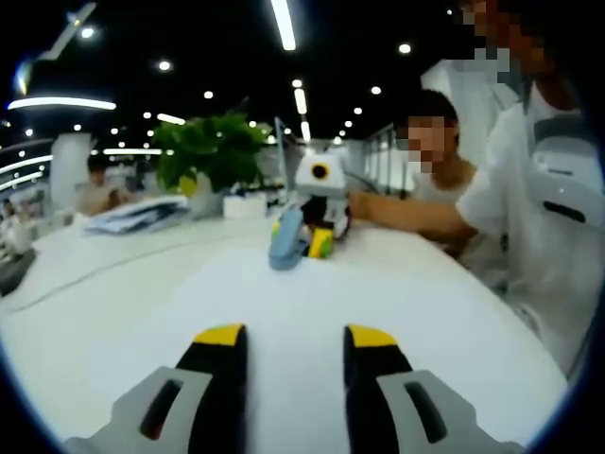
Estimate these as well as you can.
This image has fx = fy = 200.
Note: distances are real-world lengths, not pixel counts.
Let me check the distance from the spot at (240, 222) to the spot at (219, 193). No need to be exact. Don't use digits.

five inches

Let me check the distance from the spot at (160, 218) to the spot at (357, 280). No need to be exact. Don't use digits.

seventeen inches

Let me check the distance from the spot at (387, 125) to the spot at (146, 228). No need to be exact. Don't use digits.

two hundred forty-one inches

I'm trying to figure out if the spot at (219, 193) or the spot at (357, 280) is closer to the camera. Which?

the spot at (357, 280)

